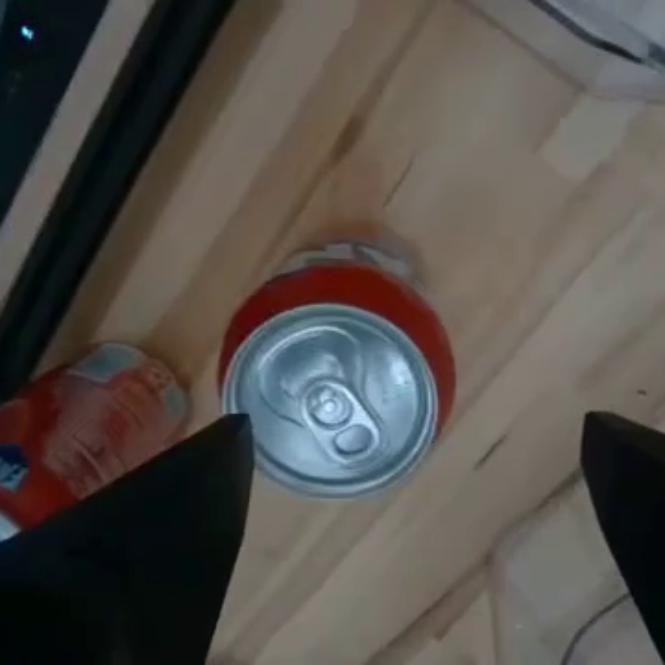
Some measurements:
What forward advance puts the fingertips level with the red soda can at 96,418?
0.097 m
Say whether the red soda can at 96,418 is left of the gripper.
yes
